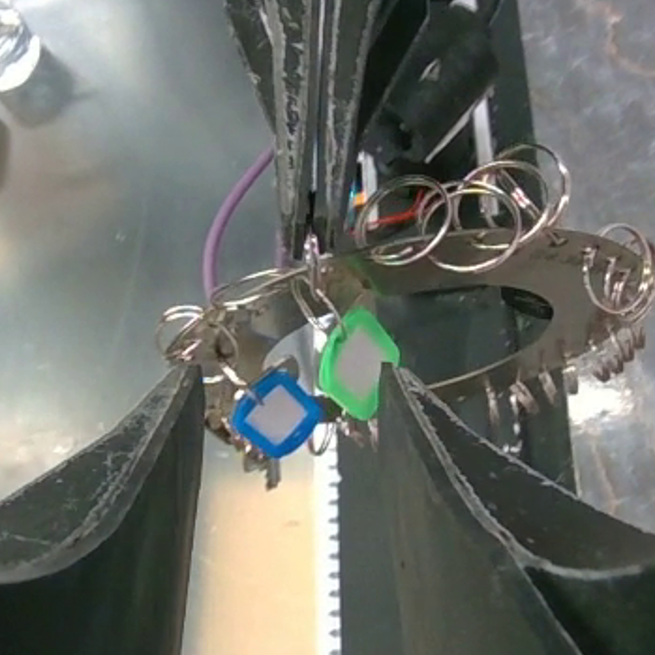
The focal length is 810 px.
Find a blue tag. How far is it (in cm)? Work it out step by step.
Position in the image: (278, 410)
Endpoints: (250, 442), (303, 389)
Size in the image = sqrt((303 - 250)**2 + (442 - 389)**2) = 75 px
True size ~ 1.7 cm
Depth = focal length * true size / size in the image = 810 * 1.7 / 75 = 18.4 cm
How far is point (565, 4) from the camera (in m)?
0.584
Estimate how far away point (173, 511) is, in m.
0.107
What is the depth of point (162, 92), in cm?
67.1
